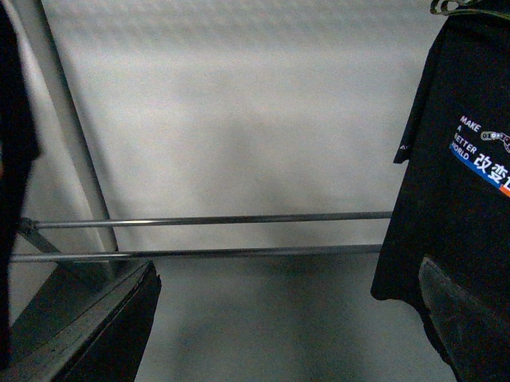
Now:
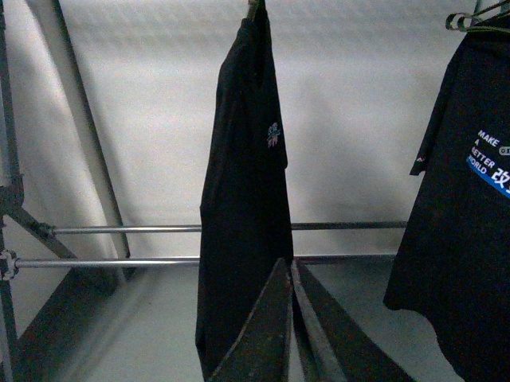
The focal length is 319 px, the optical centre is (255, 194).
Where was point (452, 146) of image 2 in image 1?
[435, 133]
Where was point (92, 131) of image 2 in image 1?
[77, 126]
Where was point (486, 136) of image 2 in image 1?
[468, 122]
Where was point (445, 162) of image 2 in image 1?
[428, 149]
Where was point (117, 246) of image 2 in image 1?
[104, 239]
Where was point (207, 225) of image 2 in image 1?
moved
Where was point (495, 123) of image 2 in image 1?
[477, 109]
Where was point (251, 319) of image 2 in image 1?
on the gripper
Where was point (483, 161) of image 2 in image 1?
[465, 147]
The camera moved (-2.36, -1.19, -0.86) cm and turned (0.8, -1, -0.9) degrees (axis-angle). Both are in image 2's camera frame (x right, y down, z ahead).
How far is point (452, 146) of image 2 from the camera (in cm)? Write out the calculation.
In image 1: (435, 133)
Lens distortion: small
Without the rotation = (435, 133) rotated by (-0.8, 1, 0.9) degrees = (443, 140)
Shift in x = 443 - 452 = -9 px, too small to triangulate
Estimated depth ≈ 64.6 cm
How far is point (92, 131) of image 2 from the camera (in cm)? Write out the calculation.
In image 1: (77, 126)
Lens distortion: small
Without the rotation = (77, 126) rotated by (-0.8, 1, 0.9) degrees = (86, 129)
Shift in x = 86 - 92 = -6 px, too small to triangulate
Estimated depth ≈ 132.5 cm
